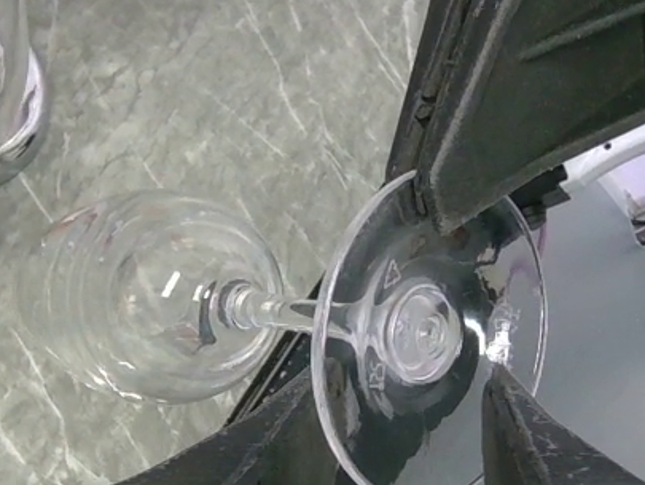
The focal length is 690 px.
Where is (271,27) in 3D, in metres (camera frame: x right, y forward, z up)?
(-0.040, 0.613, 0.181)

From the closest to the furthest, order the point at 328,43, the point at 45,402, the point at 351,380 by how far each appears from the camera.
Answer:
the point at 351,380 < the point at 45,402 < the point at 328,43

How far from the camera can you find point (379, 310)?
0.13 metres

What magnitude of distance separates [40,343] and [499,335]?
13.52 inches

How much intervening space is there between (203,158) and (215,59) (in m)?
0.09

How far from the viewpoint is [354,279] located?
0.418ft

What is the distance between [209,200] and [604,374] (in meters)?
0.45

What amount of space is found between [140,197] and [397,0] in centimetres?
37.8

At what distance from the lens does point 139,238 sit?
0.47 meters

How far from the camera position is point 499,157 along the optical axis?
0.13 metres

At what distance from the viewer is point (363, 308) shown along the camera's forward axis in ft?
0.42

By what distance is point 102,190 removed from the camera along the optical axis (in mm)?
480

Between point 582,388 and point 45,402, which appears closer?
point 45,402

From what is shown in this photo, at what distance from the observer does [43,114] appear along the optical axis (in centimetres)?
46.7

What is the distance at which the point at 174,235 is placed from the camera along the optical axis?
0.48 meters

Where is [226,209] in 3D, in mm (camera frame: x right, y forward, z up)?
(-67, 522, 23)

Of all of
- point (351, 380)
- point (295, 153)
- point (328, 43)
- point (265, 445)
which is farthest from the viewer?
point (328, 43)

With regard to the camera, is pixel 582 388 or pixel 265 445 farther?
pixel 582 388

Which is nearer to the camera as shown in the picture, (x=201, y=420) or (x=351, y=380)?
(x=351, y=380)

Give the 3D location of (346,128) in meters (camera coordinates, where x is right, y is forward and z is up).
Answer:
(0.023, 0.617, 0.099)

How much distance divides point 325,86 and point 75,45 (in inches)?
8.02

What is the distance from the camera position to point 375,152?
62.6 centimetres

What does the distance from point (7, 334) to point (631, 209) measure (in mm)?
710
